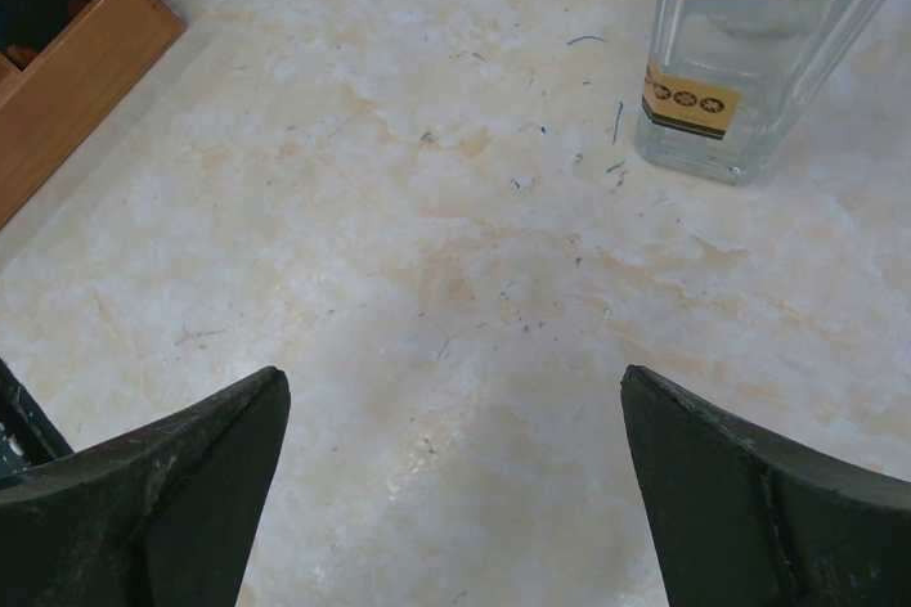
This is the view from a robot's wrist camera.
Could the fingertips reach the wooden tray @ (9, 118) only by traveling more than 70 cm in a straight line?
Answer:
no
OK, so which way does the labelled bottle @ (748, 45) need to be slid to line up with the gripper, left or right in this view?
Answer:
left
Destination is the wooden tray @ (9, 118). Moving the labelled bottle @ (748, 45) there: closer to the camera or farther from the camera?
Answer:
farther
